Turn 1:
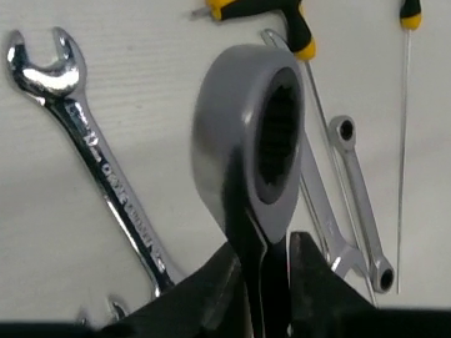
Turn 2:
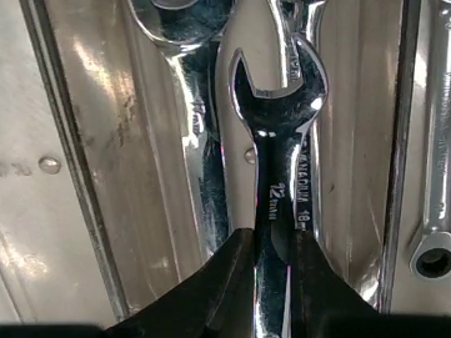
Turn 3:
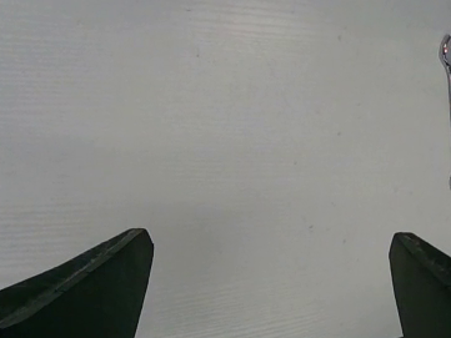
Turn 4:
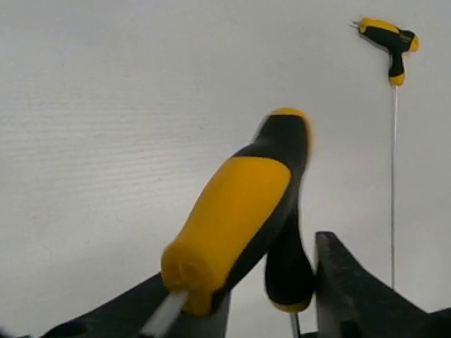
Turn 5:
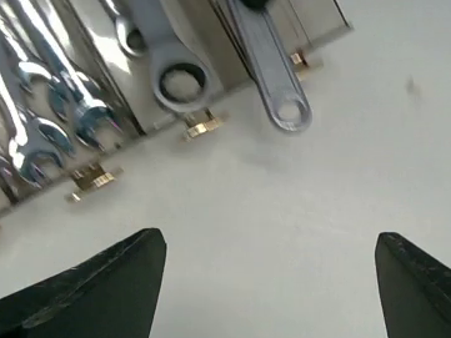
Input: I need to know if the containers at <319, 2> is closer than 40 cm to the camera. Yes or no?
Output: Yes.
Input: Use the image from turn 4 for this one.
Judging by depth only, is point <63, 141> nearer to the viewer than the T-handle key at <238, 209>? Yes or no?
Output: No.
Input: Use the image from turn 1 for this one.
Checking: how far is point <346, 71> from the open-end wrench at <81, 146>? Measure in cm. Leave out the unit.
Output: 17.5
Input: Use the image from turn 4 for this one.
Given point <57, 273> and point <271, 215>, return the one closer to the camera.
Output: point <271, 215>
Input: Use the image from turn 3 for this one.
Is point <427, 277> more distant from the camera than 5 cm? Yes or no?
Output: Yes.
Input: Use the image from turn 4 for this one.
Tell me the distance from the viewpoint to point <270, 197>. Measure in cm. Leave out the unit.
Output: 10.0
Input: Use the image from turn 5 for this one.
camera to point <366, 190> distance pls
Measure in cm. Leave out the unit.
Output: 40.1
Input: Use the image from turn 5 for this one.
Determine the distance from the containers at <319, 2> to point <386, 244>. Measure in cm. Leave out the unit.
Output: 23.6
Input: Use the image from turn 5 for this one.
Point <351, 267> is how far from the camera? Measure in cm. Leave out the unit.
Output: 39.8
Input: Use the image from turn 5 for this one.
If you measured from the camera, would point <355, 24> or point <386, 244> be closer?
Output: point <386, 244>
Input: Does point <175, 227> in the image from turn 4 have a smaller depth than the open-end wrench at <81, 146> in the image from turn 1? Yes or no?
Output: No.
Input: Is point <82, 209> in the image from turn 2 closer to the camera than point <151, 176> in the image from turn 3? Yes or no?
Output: Yes.
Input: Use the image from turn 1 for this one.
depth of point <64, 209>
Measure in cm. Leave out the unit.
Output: 20.5
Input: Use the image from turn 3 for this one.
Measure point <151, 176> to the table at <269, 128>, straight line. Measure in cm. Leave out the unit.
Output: 8.3
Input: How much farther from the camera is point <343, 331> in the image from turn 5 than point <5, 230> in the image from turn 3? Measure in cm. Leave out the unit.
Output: 10.6
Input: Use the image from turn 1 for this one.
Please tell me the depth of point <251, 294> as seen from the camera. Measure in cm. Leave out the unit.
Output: 12.0
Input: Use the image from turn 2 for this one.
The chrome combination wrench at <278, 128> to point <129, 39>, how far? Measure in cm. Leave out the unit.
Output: 6.1
